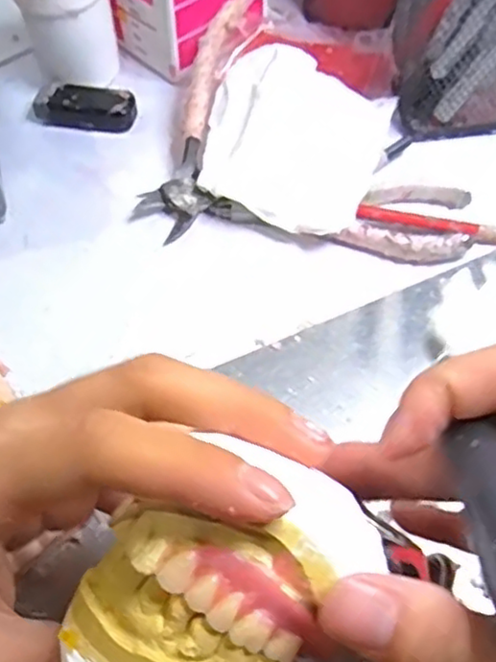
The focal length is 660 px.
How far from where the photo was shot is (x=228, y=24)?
0.40m

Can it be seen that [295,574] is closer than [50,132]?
Yes

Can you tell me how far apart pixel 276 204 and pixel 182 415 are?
206mm

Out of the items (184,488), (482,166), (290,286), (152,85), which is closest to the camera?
(184,488)

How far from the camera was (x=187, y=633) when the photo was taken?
147 mm

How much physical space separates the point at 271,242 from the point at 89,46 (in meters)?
0.17

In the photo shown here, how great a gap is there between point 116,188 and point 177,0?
111 millimetres

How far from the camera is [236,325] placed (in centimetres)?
33.0

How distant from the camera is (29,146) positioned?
41.5cm

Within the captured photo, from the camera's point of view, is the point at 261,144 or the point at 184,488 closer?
the point at 184,488

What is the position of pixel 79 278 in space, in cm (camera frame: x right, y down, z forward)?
(-9.0, -2.7, 35.2)

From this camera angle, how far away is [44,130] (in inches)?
16.51

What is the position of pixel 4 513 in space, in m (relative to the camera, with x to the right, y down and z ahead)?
(-0.060, 0.045, 0.155)

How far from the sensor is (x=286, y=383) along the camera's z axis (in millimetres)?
309

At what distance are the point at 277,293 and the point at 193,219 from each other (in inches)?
2.59

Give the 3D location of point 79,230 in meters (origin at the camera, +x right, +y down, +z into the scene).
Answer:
(-0.094, -0.054, 0.370)

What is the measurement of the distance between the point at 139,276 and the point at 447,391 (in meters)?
0.22

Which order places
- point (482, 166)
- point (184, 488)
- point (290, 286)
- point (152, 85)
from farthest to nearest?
1. point (152, 85)
2. point (482, 166)
3. point (290, 286)
4. point (184, 488)

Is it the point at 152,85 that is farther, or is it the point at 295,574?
the point at 152,85

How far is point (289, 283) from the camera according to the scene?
1.132 feet

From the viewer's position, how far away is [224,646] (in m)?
0.15

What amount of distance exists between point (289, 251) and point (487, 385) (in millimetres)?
205

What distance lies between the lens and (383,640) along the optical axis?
0.452 feet
